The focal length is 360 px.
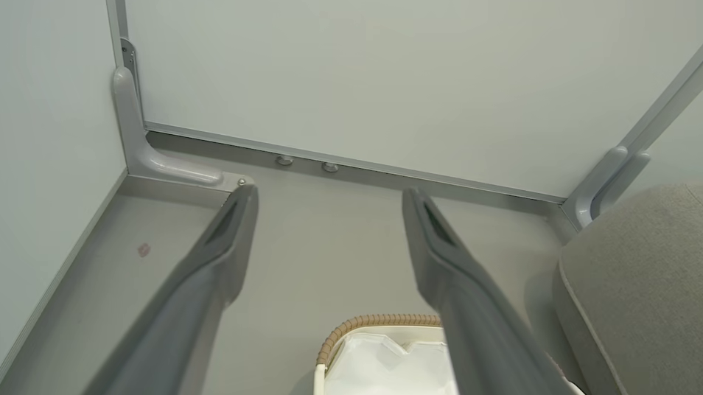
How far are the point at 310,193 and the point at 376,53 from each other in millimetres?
311

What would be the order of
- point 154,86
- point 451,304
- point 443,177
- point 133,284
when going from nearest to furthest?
point 451,304 → point 133,284 → point 154,86 → point 443,177

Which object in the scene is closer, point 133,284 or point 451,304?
point 451,304

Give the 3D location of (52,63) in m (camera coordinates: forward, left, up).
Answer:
(0.321, 0.300, 0.134)

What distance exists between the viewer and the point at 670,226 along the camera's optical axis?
1.590 ft

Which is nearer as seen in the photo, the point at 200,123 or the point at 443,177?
the point at 200,123

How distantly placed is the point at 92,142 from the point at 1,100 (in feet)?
0.565

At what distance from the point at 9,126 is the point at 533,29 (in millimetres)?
710

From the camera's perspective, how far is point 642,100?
2.313 feet

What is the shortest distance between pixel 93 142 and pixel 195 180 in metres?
0.175

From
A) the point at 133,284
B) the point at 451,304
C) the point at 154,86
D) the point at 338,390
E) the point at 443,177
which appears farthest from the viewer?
the point at 443,177

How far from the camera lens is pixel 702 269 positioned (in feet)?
1.434

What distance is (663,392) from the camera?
17.48 inches

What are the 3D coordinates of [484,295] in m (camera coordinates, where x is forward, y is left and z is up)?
(0.074, -0.026, -0.019)

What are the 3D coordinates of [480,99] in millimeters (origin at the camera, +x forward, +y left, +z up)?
(677, -238, 182)

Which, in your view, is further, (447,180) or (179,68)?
(447,180)

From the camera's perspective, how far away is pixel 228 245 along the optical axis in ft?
0.272

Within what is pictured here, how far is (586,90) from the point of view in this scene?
2.228ft

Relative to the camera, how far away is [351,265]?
655 millimetres

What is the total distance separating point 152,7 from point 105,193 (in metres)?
0.295

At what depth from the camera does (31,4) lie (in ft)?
0.896

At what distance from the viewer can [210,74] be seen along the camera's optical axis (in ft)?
1.952

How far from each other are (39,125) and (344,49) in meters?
0.439
